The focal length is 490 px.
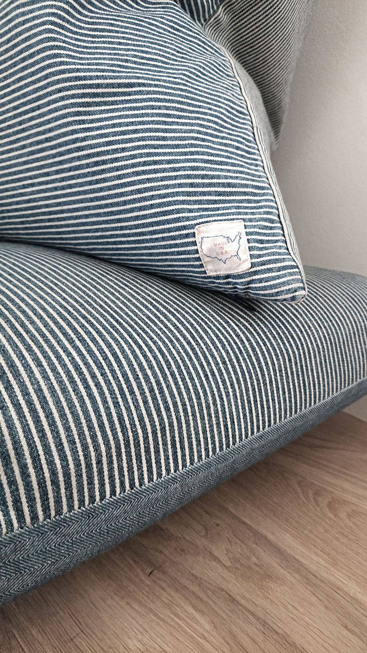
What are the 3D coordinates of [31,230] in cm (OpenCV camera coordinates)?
(-17, -11, 55)

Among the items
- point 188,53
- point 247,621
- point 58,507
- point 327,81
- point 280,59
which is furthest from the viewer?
point 327,81

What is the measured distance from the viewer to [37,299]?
39 centimetres

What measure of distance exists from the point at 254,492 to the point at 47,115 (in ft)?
1.49

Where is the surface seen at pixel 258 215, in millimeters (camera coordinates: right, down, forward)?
(66, -97, 431)

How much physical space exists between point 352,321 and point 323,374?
86 millimetres

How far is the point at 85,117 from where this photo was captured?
0.44 m

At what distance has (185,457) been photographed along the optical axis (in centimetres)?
39

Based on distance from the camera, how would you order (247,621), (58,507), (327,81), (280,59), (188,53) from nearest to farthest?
(58,507) < (247,621) < (188,53) < (280,59) < (327,81)

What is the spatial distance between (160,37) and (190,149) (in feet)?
0.44

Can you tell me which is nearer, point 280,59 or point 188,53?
point 188,53

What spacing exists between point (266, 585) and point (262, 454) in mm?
117

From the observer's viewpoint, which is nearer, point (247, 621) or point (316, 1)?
point (247, 621)

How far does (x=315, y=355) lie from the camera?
19.9 inches

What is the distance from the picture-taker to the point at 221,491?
564mm

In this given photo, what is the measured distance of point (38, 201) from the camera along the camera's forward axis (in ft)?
1.67

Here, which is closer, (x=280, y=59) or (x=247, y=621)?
(x=247, y=621)

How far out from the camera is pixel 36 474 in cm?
30

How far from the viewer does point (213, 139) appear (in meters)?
0.44

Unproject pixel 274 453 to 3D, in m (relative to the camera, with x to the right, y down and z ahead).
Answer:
(0.12, 0.17, 0.64)

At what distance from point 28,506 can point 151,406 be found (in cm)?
11

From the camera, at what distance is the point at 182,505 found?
17.3 inches

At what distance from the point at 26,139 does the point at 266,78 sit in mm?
431
